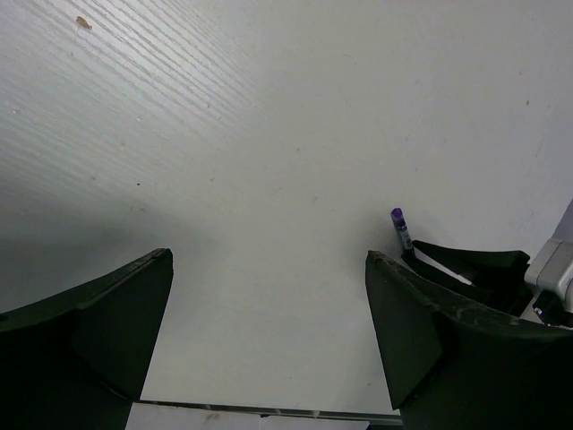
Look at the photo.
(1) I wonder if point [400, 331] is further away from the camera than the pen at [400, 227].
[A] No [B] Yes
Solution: [A]
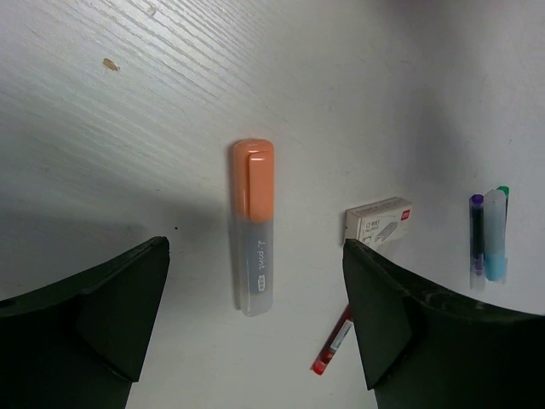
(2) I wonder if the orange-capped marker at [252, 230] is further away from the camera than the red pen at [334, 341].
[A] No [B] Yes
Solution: [A]
